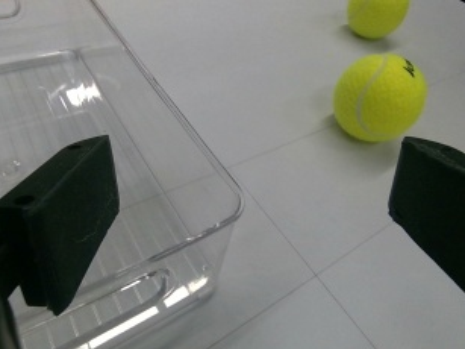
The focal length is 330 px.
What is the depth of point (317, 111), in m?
0.288
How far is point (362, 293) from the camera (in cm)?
18.6
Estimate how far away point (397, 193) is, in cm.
9.5
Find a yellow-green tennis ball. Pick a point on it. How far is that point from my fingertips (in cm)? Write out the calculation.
Where the fingertips would meet: pixel (247, 167), depth ~ 10.8 cm
Yellow-green tennis ball: pixel (374, 15), depth ~ 36.0 cm
Forward = object depth - fingertip depth = 36.0 - 10.8 = 25.2 cm
Right of the fingertips ~ 15.1 cm
Down from the fingertips ~ -17.8 cm
Distance = sqrt(forward**2 + right**2 + down**2) = sqrt(25.2**2 + 15.1**2 + (-17.8)**2) = 34.3 cm
